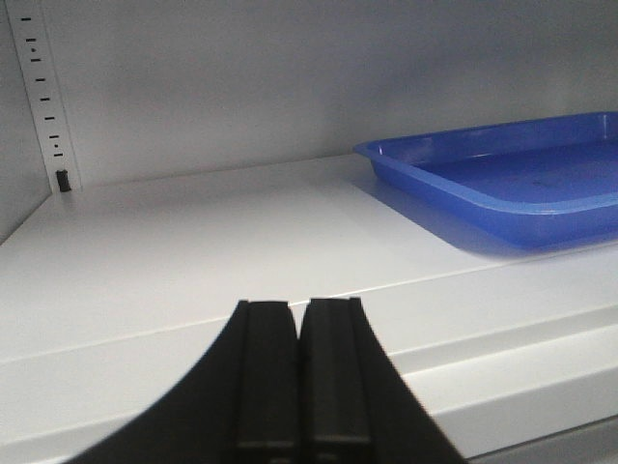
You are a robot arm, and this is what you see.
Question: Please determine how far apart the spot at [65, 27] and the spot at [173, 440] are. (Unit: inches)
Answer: 20.9

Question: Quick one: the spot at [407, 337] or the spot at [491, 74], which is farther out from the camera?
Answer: spot at [491, 74]

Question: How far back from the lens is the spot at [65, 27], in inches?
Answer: 19.5

